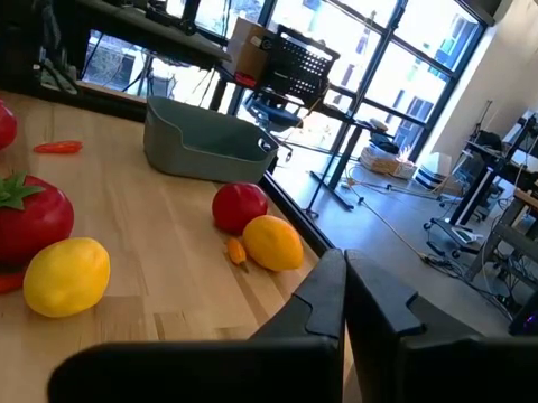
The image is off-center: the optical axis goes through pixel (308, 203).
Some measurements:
### Determine where the lemon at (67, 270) lies with respect to the gripper's fingertips, reporting x, y, z in millimeters with camera axes x right, y down, z forward.
(-178, 27, 134)

